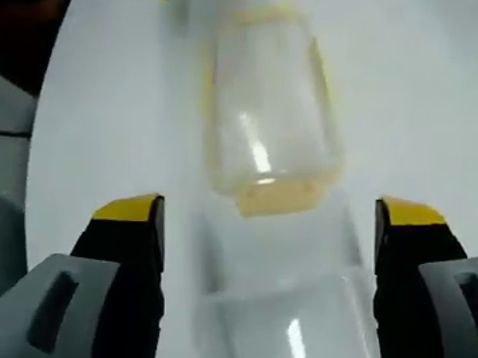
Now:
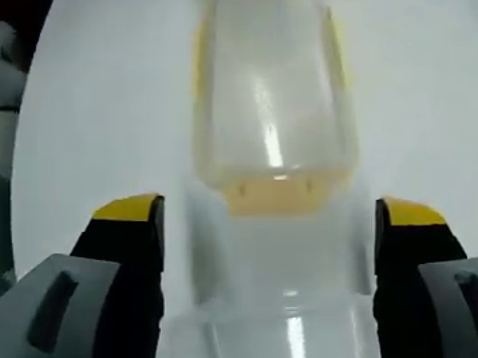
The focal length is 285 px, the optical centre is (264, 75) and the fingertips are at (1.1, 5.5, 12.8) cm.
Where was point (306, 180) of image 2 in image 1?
[304, 183]
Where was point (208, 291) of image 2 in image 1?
[220, 288]
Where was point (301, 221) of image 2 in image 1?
[301, 219]
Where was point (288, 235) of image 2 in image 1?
[291, 231]
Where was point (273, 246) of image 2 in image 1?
[279, 241]
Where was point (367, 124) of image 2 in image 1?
[352, 133]
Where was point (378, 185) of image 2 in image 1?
[368, 186]
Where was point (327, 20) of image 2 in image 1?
[313, 48]
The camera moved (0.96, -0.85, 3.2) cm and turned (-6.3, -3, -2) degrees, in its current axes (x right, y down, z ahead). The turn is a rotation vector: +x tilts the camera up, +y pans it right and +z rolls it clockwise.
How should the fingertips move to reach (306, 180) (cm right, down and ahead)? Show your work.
Match in image 1: (304, 183)
Lens distortion: small
Without the rotation = (304, 183) rotated by (6.3, 3, 2) degrees = (315, 151)
Disparity in y = 151 - 180 = -29 px
Pixels from centre = 151 - 75 = 76 px
Depth = (focal length * move down - pixels from centre * move ahead) / disparity = (285 * (-0.85) - 76 * 3.2) / (-29) = (-242.25 - 243.2) / (-29) = -485.45 / (-29) = 16.7 cm
Right of the camera ~ 2.5 cm
Down from the camera ~ 6.5 cm
Offset = (right, down, depth) - fingertips = (2.5, 6.5, 16.7) - (1.1, 5.5, 12.8) = (1.4, 1.0, 3.9) cm
Is that point where the fingertips would close? no
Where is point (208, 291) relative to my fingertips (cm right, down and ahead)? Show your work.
Match in image 1: (220, 288)
Lens distortion: too large to triangulate
Estimated depth ~ 14.2 cm
Right of the camera ~ -3.7 cm
Down from the camera ~ 13.9 cm
Offset = (right, down, depth) - fingertips = (-3.7, 13.9, 14.2) - (1.1, 5.5, 12.8) = (-4.8, 8.4, 1.4) cm
Is that point where the fingertips would close? no
